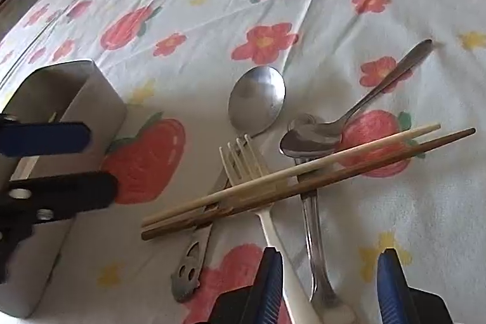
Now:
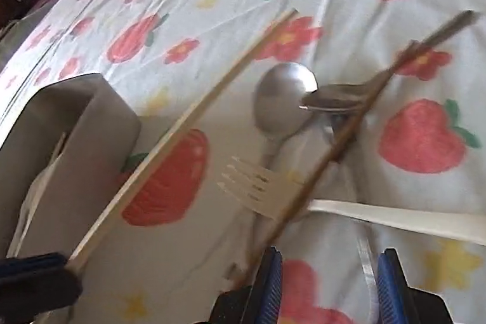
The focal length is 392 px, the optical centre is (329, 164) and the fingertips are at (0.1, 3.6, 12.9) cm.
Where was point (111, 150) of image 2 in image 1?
[98, 133]
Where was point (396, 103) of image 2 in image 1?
[355, 112]
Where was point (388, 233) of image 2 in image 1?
[333, 227]
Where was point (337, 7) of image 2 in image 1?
[316, 16]
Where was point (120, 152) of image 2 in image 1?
[106, 136]
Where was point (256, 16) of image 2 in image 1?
[241, 18]
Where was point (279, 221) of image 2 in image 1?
[241, 210]
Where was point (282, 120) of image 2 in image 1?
[252, 119]
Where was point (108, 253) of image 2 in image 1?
[88, 225]
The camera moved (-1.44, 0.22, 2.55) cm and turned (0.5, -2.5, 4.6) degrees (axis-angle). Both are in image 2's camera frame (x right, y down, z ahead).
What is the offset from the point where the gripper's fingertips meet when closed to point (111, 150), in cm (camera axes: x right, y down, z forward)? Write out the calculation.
Same point in image 1: (98, 133)
Lens distortion: too large to triangulate
Estimated depth ≈ 24.7 cm
Right of the camera ≈ -15.5 cm
Down from the camera ≈ -1.0 cm
From the fingertips = (right, down, depth) - fingertips = (-15.5, -1.0, 24.7) - (0.1, 3.6, 12.9) = (-15.6, -4.6, 11.8) cm
Between the fingers? no
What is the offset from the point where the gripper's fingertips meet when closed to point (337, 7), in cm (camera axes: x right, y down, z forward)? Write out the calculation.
Same point in image 1: (316, 16)
Lens distortion: too large to triangulate
Estimated depth ≈ 29.7 cm
Right of the camera ≈ 0.7 cm
Down from the camera ≈ -12.6 cm
From the fingertips = (right, down, depth) - fingertips = (0.7, -12.6, 29.7) - (0.1, 3.6, 12.9) = (0.6, -16.2, 16.8) cm
Between the fingers? no
